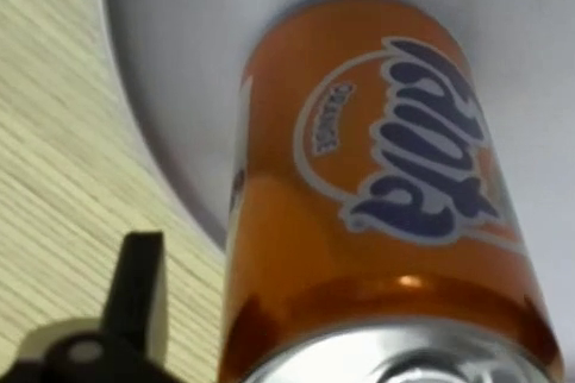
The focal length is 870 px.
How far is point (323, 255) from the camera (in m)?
0.14
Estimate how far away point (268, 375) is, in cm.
13.3
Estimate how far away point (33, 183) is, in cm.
24.5
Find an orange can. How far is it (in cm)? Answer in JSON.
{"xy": [389, 344], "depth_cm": 12.8}
